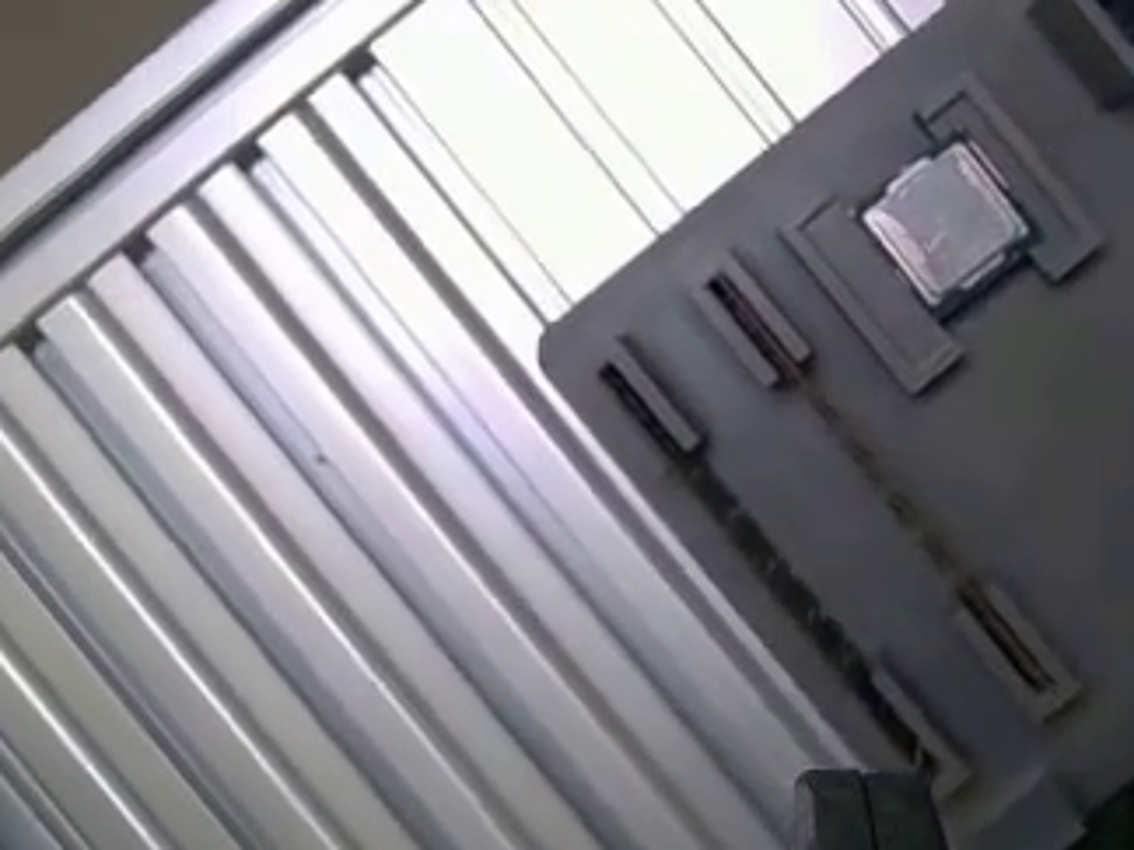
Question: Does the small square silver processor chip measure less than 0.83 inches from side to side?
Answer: no

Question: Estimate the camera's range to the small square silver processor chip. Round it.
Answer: 14 inches

